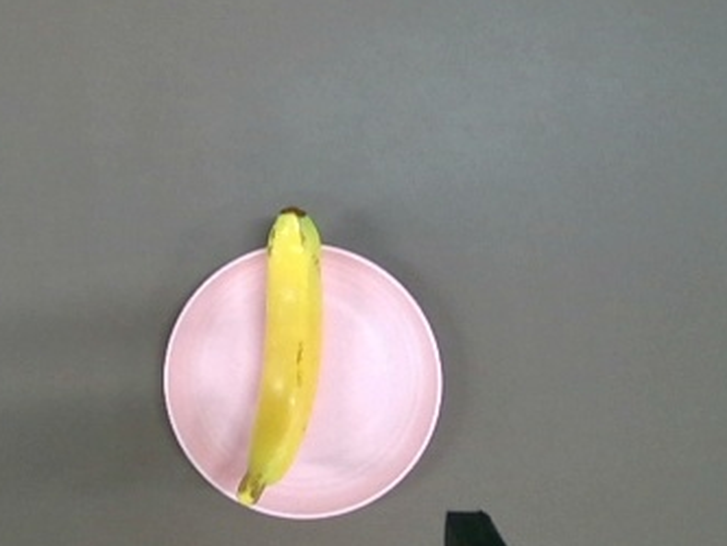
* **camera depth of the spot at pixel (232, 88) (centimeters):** 60.7
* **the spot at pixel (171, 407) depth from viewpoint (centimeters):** 60.1
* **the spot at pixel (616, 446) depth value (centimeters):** 64.8
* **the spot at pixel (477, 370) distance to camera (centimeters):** 63.7
